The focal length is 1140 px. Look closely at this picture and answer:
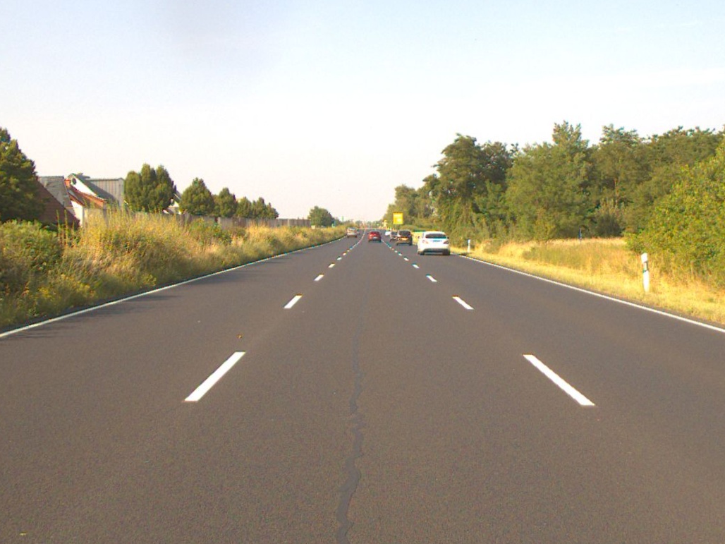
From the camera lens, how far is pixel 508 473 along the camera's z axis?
717 centimetres

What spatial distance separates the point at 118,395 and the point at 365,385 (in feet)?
7.81

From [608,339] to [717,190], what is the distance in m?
24.9

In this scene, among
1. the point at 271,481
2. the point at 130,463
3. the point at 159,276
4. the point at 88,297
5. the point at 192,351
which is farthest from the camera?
the point at 159,276

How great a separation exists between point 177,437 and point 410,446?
1.72 meters

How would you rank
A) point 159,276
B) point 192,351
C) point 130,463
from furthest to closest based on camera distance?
point 159,276, point 192,351, point 130,463

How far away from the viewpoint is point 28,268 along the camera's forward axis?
68.8 feet

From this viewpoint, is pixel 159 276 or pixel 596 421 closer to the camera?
pixel 596 421

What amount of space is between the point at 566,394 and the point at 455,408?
4.79 ft

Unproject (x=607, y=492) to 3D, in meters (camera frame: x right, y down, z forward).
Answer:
(1.44, 1.23, 6.71)

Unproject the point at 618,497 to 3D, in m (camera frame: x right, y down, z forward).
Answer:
(1.48, 1.24, 6.59)

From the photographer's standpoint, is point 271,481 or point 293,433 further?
point 293,433

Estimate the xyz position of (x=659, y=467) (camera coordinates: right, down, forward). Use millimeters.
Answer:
(1934, 1212, 7404)

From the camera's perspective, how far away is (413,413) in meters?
9.63

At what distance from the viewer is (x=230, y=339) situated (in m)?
15.8

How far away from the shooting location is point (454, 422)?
9052 mm

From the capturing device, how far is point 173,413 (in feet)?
31.4

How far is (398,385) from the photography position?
11032mm

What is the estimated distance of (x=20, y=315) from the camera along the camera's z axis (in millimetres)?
18249

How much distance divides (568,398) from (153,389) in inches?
155

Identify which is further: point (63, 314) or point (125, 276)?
point (125, 276)

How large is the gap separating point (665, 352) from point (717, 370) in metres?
1.80

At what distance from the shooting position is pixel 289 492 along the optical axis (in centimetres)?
677
